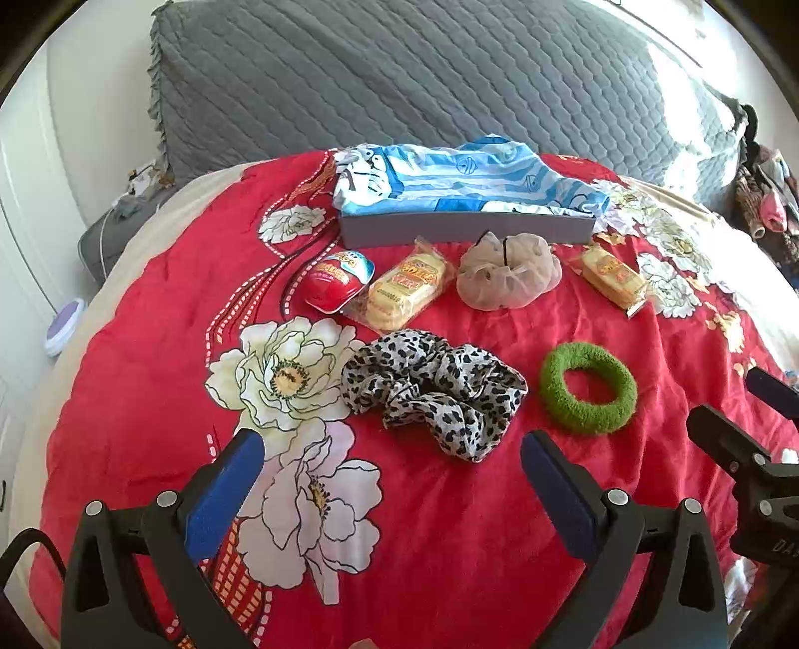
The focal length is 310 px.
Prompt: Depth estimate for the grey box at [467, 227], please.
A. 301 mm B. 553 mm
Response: A

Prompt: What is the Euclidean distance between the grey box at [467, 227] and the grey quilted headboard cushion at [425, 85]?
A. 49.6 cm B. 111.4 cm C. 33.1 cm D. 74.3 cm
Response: A

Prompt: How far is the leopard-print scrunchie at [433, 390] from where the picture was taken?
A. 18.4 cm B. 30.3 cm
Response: A

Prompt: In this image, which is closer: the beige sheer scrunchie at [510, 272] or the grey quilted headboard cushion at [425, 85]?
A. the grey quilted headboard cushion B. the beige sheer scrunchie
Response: B

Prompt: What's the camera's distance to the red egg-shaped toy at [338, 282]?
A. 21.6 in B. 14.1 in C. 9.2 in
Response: C

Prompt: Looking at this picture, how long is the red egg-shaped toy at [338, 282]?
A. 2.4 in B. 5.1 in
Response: A

